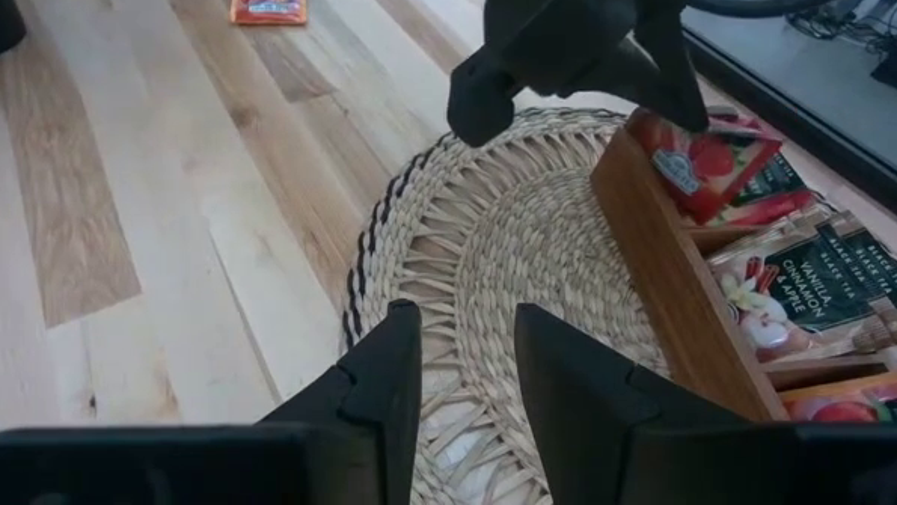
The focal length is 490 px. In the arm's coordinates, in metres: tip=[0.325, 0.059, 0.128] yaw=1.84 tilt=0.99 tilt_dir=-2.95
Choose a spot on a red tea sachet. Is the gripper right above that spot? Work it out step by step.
Red tea sachet: at (707, 154)
Spot straight below the gripper: (409, 458)
Error right in the picture ≈ 0.156 m
Error up in the picture ≈ 0.146 m
Picture right, in the arm's axes = (cos(yaw), sin(yaw)) = (cos(1.84), sin(1.84)) = (-0.266, 0.964)
Picture up, in the arm's axes = (-sin(yaw), cos(yaw)) = (-0.964, -0.266)
Move = error right × picture right + error up × picture up = 0.156 × (-0.266, 0.964) + 0.146 × (-0.964, -0.266) = (-0.182, 0.112) m
Target = tip + move = (0.325, 0.059) + (-0.182, 0.112) = (0.143, 0.171) m
Length of the move = √((-0.182)² + 0.112²) = 0.214 m
Lined up (within 0.02 m)? 0.214 ≥ 0.02, so no
